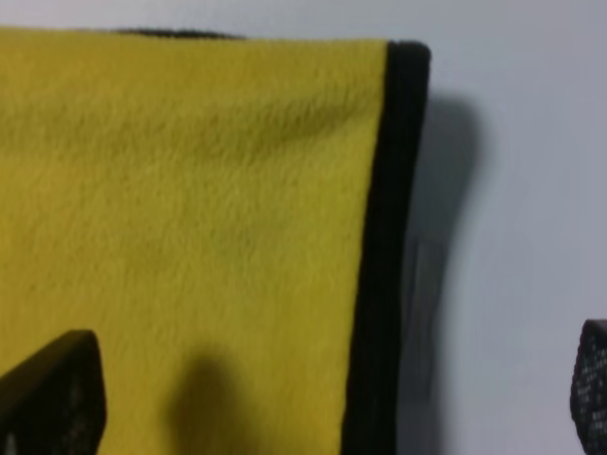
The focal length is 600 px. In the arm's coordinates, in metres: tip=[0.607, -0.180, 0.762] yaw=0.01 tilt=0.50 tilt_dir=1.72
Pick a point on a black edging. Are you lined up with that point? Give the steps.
Black edging: pixel (369, 434)
Spot straight below the gripper: (339, 362)
Gap right in the picture: about 0.007 m
Gap up in the picture: about -0.015 m
Picture right, in the arm's axes = (cos(yaw), sin(yaw)) = (cos(0.01), sin(0.01)) = (1.000, 0.010)
Picture up, in the arm's axes = (-sin(yaw), cos(yaw)) = (-0.010, 1.000)
Move = gap right * picture right + gap up * picture up = 0.007 * (1.000, 0.010) + (-0.015) * (-0.010, 1.000) = (0.007, -0.015) m
Goal = tip + move = (0.607, -0.180) + (0.007, -0.015) = (0.614, -0.195) m
Length of the move = sqrt(0.007^2 + (-0.015)^2) = 0.017 m
Lined up (within 0.02 m)? 0.017 < 0.02, so yes
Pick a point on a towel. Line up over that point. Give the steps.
Towel: pixel (201, 194)
Spot straight below the gripper: (339, 362)
Gap right in the picture: about -0.033 m
Gap up in the picture: about 0.039 m
Picture right, in the arm's axes = (cos(yaw), sin(yaw)) = (cos(0.01), sin(0.01)) = (1.000, 0.010)
Picture up, in the arm's axes = (-sin(yaw), cos(yaw)) = (-0.010, 1.000)
Move = gap right * picture right + gap up * picture up = -0.033 * (1.000, 0.010) + 0.039 * (-0.010, 1.000) = (-0.033, 0.039) m
Goal = tip + move = (0.607, -0.180) + (-0.033, 0.039) = (0.574, -0.141) m
Length of the move = sqrt((-0.033)^2 + 0.039^2) = 0.051 m
Lined up before the move (within 0.02 m)? 0.051 >= 0.02, so no
